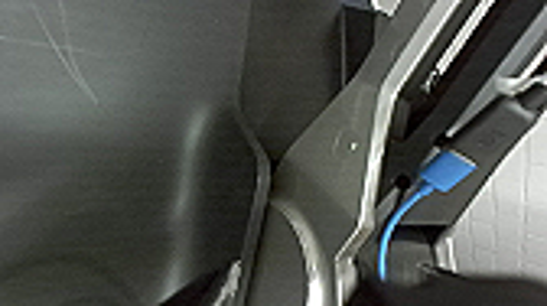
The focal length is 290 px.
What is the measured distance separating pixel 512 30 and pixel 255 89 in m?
0.193

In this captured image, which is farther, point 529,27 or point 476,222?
point 476,222

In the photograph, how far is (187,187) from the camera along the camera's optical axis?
0.196 meters

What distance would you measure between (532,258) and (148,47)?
1.462m

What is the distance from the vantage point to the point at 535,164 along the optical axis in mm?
849

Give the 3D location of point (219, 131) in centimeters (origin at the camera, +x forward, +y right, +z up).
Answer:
(20.5, -3.5, 2.1)

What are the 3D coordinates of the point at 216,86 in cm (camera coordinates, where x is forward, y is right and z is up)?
(21.8, -4.0, 5.6)

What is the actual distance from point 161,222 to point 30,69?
108 millimetres

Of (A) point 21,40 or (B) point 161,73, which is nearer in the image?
(A) point 21,40

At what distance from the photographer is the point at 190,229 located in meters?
0.194

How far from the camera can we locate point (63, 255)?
0.155 meters

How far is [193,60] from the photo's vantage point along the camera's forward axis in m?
0.206

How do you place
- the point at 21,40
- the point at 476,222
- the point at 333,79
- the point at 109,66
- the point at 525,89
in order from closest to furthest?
1. the point at 525,89
2. the point at 21,40
3. the point at 109,66
4. the point at 333,79
5. the point at 476,222

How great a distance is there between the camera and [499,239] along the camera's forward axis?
3.687 ft

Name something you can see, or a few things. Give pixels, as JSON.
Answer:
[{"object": "blue cable", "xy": [447, 170]}]

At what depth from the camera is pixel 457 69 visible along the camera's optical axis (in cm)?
16.1

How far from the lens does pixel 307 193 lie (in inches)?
7.19

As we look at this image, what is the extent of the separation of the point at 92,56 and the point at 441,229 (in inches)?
11.33
